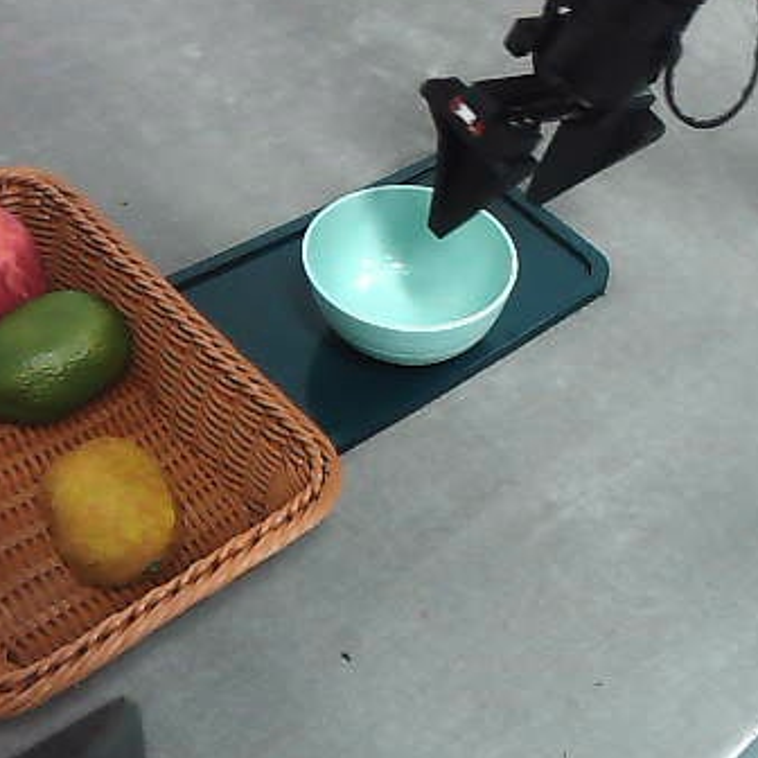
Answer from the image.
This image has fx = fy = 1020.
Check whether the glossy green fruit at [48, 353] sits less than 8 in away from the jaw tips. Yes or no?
no

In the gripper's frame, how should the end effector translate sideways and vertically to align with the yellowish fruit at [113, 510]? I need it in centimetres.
17.4 to the left, then 10.4 down

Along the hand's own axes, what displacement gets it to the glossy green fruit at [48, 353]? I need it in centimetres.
22.3 to the left, then 4.9 down, then 38.6 forward

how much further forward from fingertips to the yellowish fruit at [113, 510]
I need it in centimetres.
31.7

